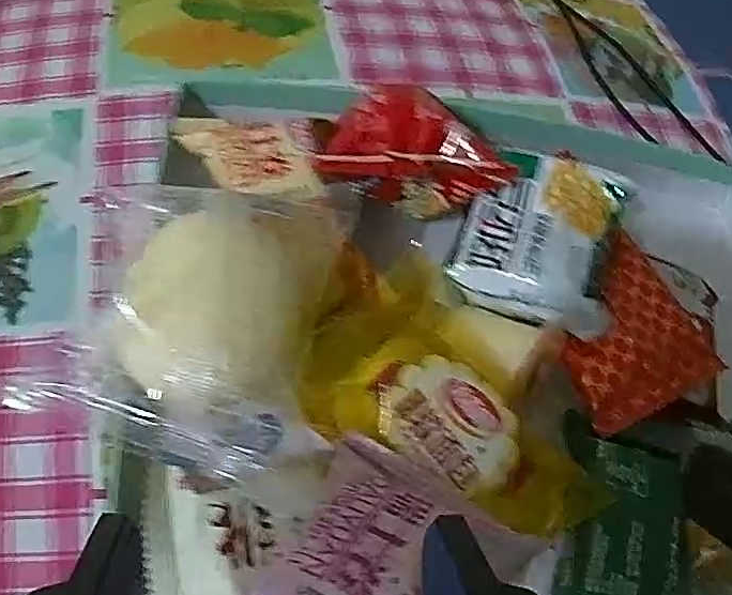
farther from lens, pixel (641, 554) or pixel (474, 152) ... pixel (474, 152)
pixel (166, 481) depth estimate (inches) ... 6.9
pixel (474, 152)–pixel (576, 260) distance (inches) ... 2.0
measured depth of pixel (576, 260) (inches) ... 8.7
depth order pixel (31, 18) vs pixel (34, 238) - farther ... pixel (31, 18)
